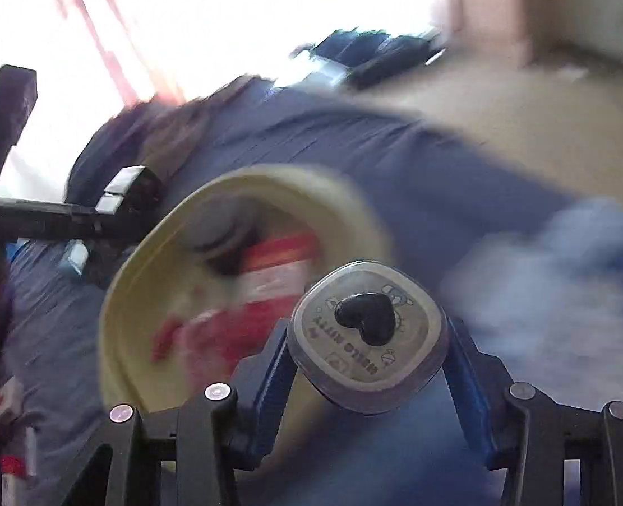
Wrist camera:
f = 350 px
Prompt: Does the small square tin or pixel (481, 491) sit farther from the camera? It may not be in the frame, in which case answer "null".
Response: Pixel (481, 491)

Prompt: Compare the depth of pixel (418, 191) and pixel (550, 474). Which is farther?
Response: Pixel (418, 191)

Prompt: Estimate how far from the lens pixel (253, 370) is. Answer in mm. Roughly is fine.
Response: 97 mm

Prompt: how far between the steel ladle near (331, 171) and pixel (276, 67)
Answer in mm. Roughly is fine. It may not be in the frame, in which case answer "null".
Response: null

